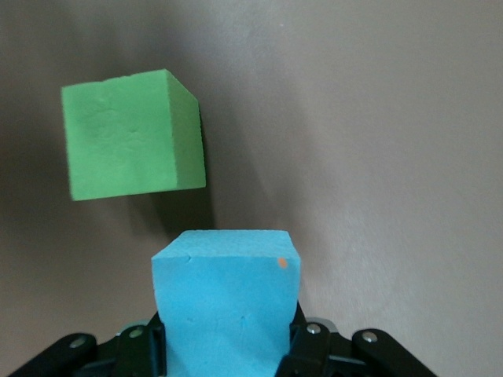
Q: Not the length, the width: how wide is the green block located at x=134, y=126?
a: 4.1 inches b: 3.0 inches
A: b
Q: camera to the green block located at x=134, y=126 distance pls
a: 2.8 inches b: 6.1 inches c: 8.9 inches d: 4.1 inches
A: b
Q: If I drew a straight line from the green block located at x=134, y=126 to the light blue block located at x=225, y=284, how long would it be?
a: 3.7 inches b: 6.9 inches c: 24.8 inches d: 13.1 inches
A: a
